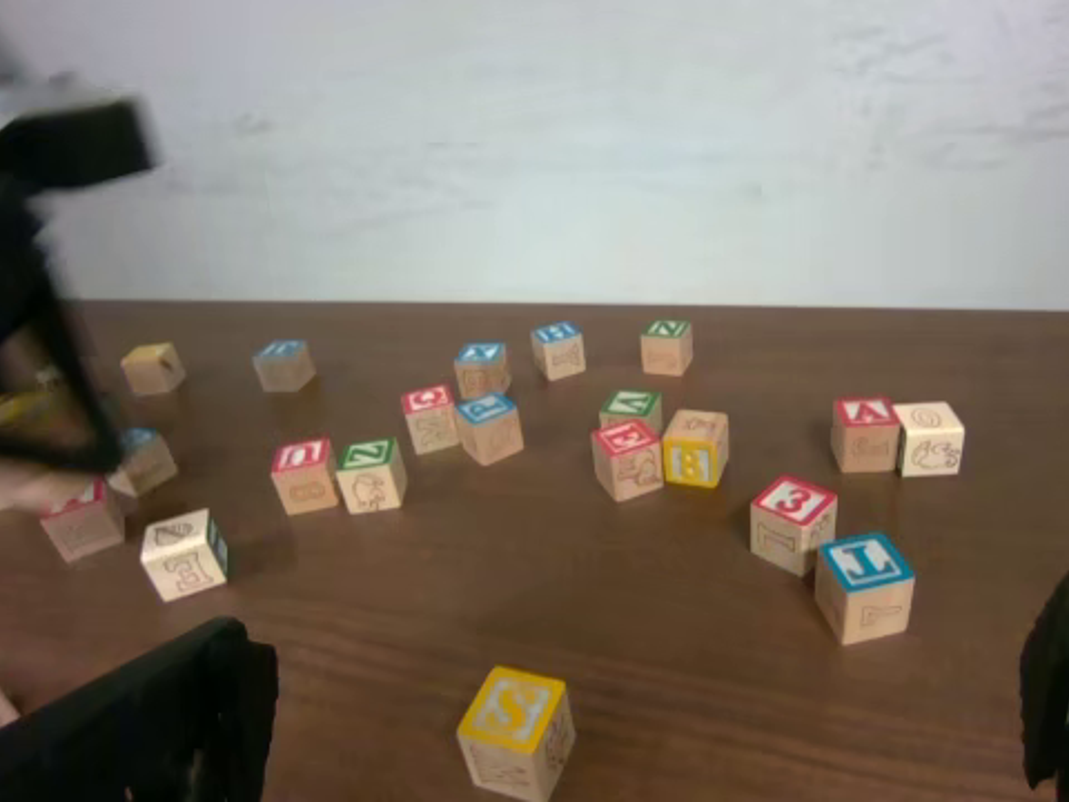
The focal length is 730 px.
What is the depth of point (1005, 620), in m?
0.306
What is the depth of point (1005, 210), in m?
0.538
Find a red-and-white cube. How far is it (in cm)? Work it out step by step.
Position in the image: (793, 509)
Endpoints: (771, 562), (810, 484)
Apparent size = √((810 − 771)² + (562 − 484)²) = 87 px
Actual size ≈ 4.1 cm
Distance = focal length × actual size / apparent size = 730 × 4.1 / 87 = 34.4 cm
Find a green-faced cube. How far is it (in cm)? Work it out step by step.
Position in the image: (375, 468)
Endpoints: (365, 444), (377, 508)
Apparent size = √((377 − 365)² + (508 − 444)²) = 65 px
Actual size ≈ 3.7 cm
Distance = focal length × actual size / apparent size = 730 × 3.7 / 65 = 41.6 cm
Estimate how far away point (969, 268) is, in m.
0.565
